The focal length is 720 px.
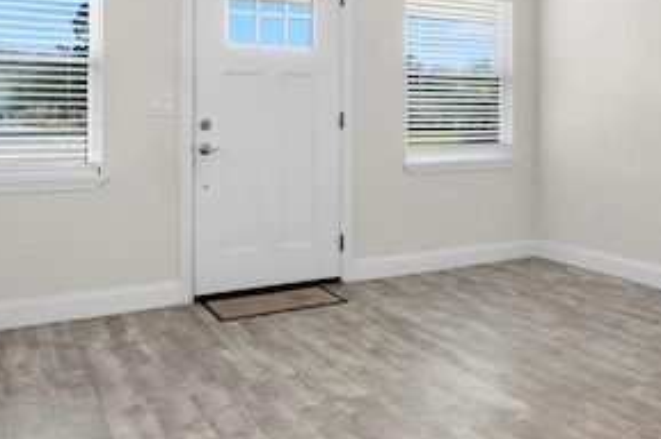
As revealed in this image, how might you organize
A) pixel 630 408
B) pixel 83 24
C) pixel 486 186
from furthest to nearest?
pixel 486 186
pixel 83 24
pixel 630 408

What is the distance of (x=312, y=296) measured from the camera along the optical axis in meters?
4.86

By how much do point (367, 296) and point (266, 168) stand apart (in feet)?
3.50

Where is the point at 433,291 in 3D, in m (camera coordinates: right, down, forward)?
(0.70, 0.47, 4.84)

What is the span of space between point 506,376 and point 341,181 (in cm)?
224

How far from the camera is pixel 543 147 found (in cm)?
567

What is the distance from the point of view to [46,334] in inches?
169

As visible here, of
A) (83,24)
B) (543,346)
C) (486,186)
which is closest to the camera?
(543,346)

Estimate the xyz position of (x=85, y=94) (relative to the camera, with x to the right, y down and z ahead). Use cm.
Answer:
(-136, -73, 446)

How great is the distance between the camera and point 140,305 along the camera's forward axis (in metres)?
4.68

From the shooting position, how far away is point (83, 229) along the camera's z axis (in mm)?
4524

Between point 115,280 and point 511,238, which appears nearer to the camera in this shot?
point 115,280

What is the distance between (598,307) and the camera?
13.9 ft

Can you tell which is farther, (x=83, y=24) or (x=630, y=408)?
(x=83, y=24)

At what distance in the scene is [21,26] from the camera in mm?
4270

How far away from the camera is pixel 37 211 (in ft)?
14.5

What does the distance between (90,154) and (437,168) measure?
2.34 m

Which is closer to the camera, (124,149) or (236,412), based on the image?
(236,412)

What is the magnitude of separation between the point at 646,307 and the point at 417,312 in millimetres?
1386

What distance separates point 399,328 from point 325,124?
163cm

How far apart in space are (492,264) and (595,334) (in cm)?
188

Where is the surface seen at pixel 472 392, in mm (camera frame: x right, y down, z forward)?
(614, 731, 3108)

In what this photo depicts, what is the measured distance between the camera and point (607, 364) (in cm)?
329
